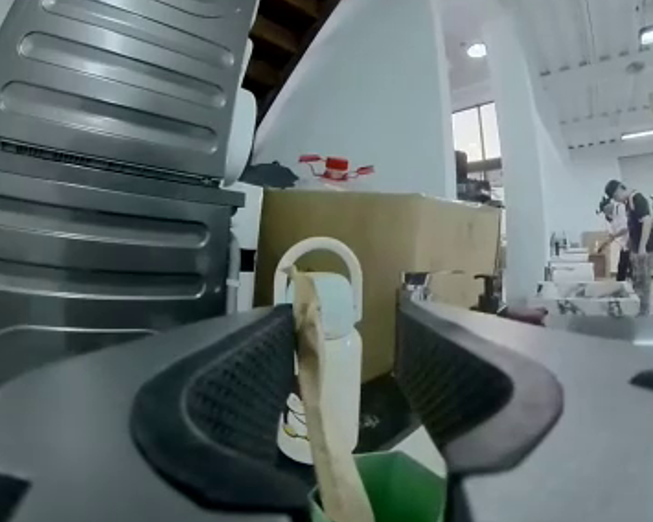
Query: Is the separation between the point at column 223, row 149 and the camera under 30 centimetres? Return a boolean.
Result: False
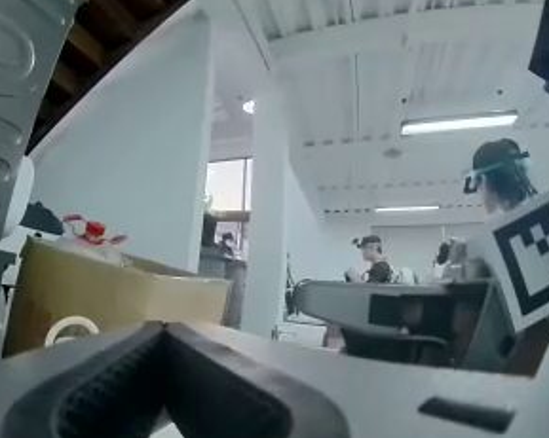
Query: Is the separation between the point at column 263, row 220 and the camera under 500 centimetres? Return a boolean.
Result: True
